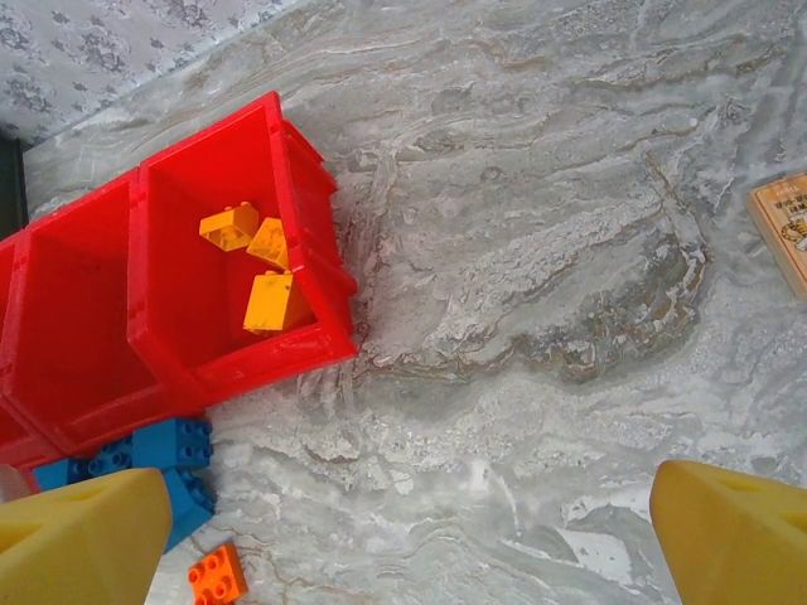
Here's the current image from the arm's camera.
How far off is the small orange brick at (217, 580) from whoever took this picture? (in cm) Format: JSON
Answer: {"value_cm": 30.3}
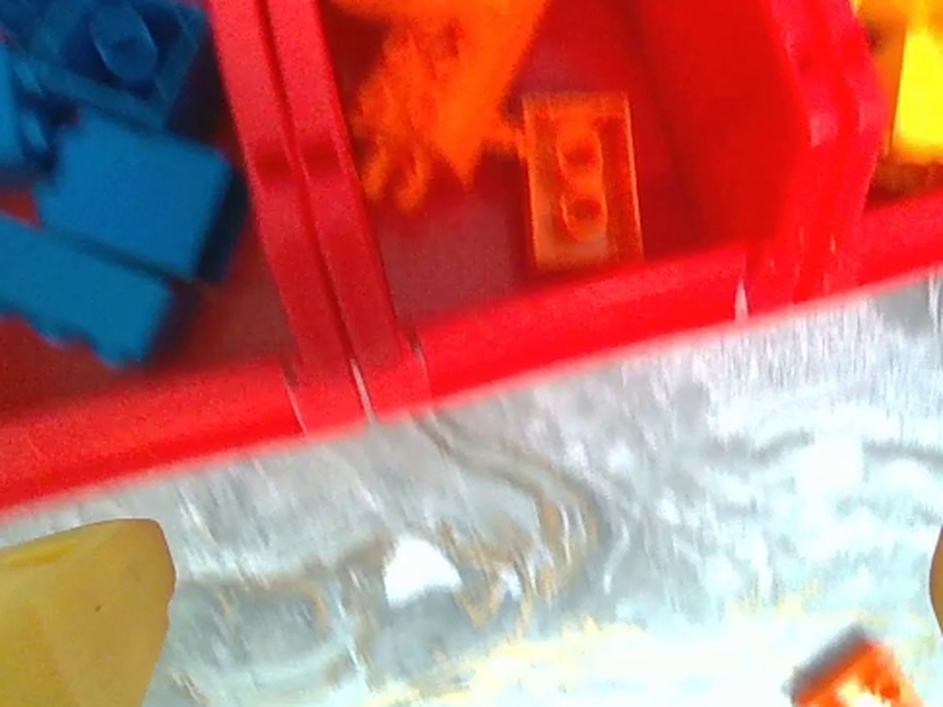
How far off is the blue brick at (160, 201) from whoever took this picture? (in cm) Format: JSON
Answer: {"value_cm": 19.2}
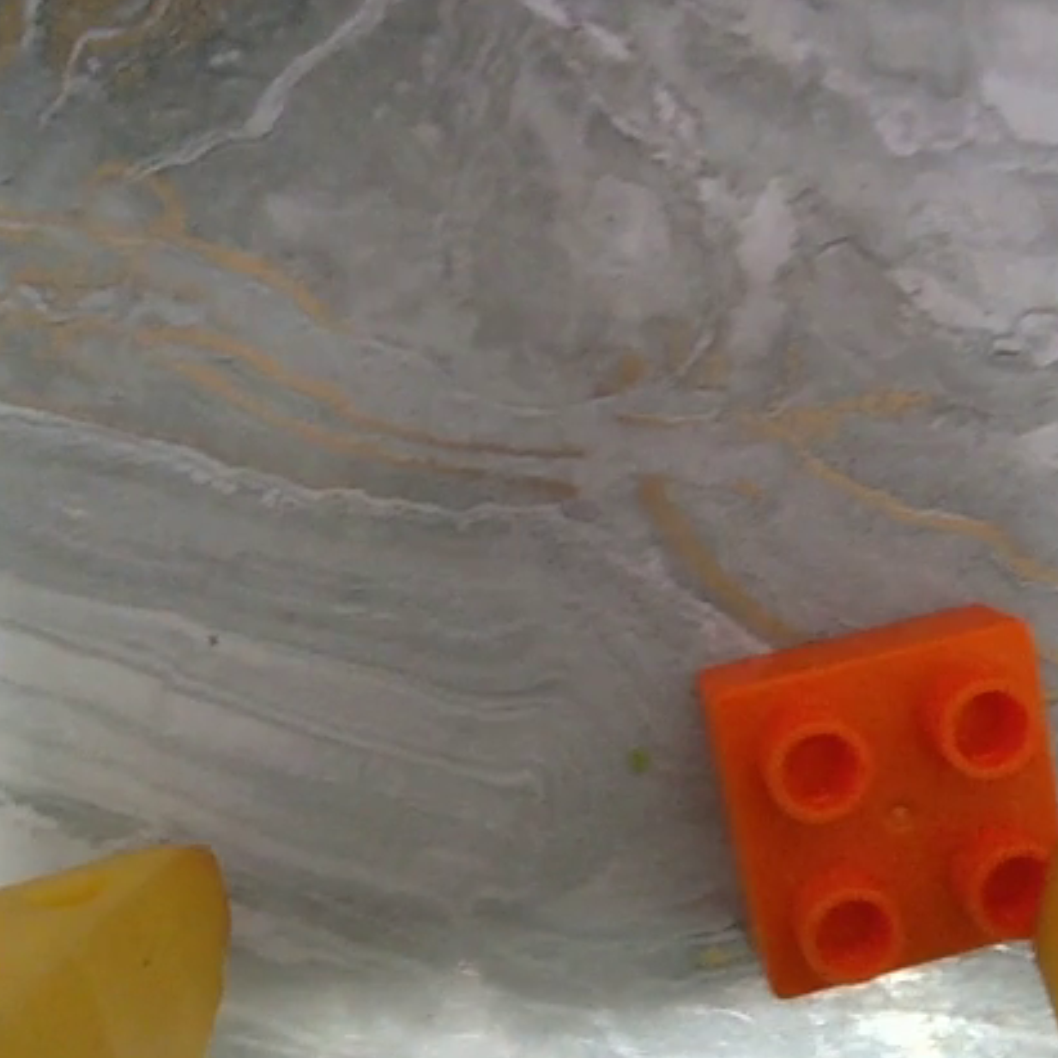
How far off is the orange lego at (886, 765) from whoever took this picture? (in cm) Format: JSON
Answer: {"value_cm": 9.4}
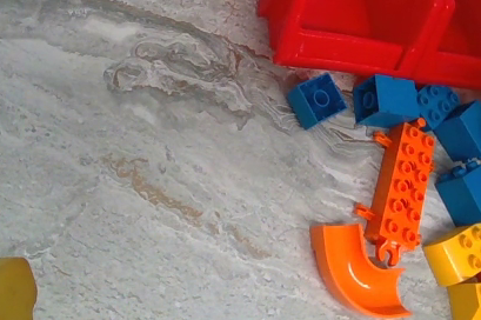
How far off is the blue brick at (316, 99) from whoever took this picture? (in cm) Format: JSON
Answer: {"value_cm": 35.1}
